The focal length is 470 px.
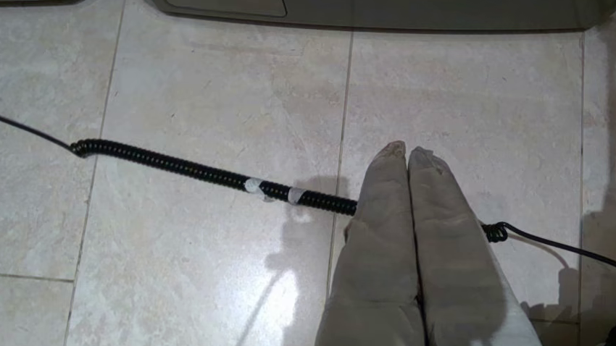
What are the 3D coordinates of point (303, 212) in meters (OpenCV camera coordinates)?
(-0.005, 0.053, 0.652)

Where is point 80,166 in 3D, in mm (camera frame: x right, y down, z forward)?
(-310, -8, 697)

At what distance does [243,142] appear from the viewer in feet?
2.232

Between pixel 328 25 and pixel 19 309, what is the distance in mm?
569

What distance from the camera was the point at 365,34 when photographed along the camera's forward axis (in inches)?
27.27

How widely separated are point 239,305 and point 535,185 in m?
0.432

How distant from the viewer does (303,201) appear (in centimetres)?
63.1

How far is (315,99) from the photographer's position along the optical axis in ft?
2.239

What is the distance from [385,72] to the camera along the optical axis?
26.75 inches

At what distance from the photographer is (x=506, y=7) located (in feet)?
1.941

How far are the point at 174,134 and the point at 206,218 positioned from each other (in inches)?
5.01

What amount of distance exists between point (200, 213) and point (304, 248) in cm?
14.8

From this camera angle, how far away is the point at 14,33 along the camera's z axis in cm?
74.6

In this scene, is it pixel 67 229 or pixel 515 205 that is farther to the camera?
pixel 67 229

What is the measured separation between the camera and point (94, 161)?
0.695 metres

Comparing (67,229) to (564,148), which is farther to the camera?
(67,229)

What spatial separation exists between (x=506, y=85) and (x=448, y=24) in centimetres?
11.9

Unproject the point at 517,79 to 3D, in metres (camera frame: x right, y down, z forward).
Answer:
(0.298, -0.134, 0.656)

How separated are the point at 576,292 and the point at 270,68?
20.49 inches

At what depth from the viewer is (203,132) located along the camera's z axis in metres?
0.689

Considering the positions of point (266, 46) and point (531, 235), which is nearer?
point (531, 235)
